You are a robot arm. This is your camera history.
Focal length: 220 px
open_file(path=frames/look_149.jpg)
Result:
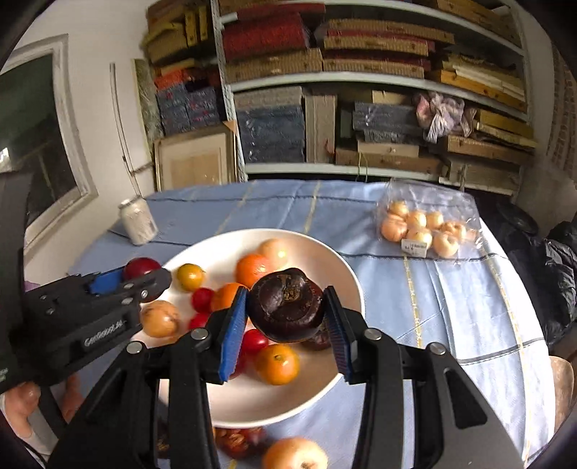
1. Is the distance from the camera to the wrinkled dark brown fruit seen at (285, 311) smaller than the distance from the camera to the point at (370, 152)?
Yes.
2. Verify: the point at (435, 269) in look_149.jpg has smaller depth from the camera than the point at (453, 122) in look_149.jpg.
Yes.
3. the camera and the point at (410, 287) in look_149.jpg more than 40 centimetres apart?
No.
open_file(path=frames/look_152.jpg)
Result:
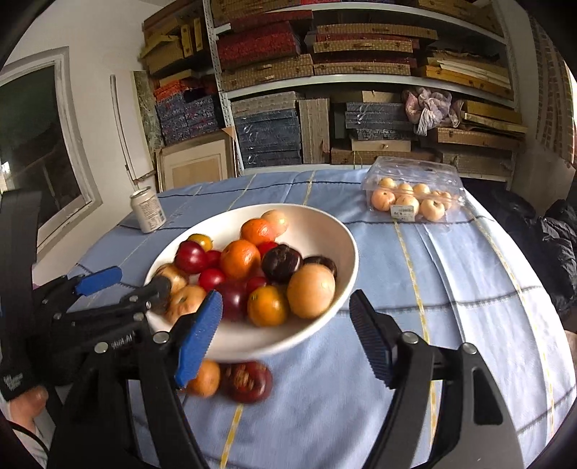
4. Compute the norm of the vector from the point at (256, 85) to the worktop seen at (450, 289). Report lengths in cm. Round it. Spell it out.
One hundred twenty-nine centimetres.
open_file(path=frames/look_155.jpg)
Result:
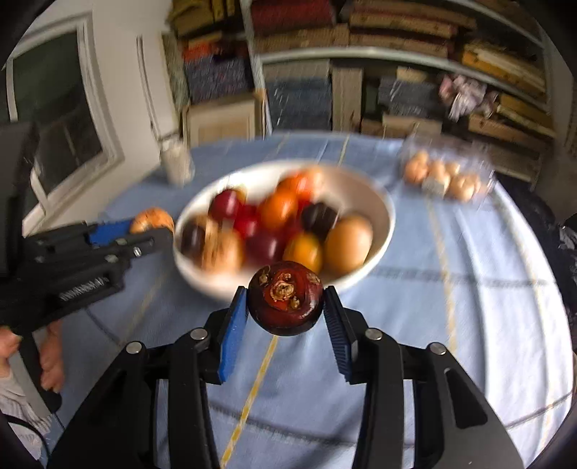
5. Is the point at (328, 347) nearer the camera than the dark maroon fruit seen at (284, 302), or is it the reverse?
The dark maroon fruit seen at (284, 302).
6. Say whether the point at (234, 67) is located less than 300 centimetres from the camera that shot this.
Yes.
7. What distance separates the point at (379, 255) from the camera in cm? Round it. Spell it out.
Eighteen centimetres.
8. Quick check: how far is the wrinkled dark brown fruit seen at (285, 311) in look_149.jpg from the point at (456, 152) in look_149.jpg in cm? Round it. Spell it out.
One hundred nineteen centimetres.
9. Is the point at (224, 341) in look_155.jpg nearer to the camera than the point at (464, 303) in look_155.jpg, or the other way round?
The point at (224, 341) in look_155.jpg.
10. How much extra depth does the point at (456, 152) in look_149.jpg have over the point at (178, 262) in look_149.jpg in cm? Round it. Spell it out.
Fifty-one centimetres.
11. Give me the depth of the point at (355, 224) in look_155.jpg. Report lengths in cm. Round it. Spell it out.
Eighteen centimetres.
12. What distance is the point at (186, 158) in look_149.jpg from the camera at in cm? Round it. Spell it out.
One hundred twenty-four centimetres.
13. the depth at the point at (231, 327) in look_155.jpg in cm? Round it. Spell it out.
Eight centimetres.
